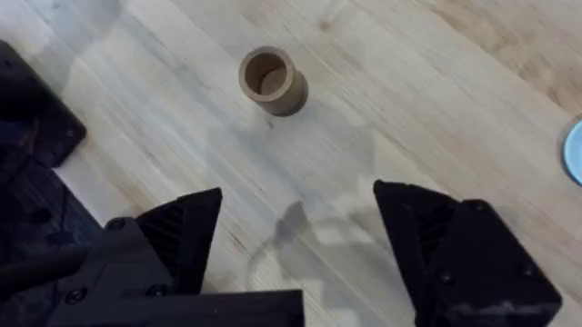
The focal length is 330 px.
how wide would u say the short brown cylindrical cup located at (264, 68) is
Measure in cm.
5cm
The short brown cylindrical cup located at (264, 68) — how long is it in cm?
8cm
